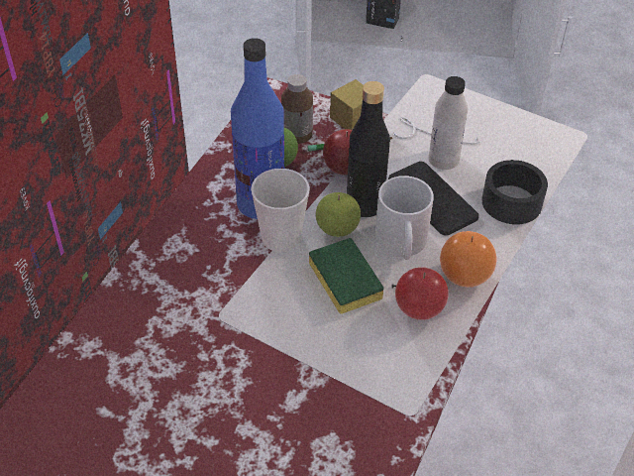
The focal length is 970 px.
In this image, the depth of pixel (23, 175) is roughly 148cm.
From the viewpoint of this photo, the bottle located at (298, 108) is 156cm away.
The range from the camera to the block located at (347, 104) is 160cm.
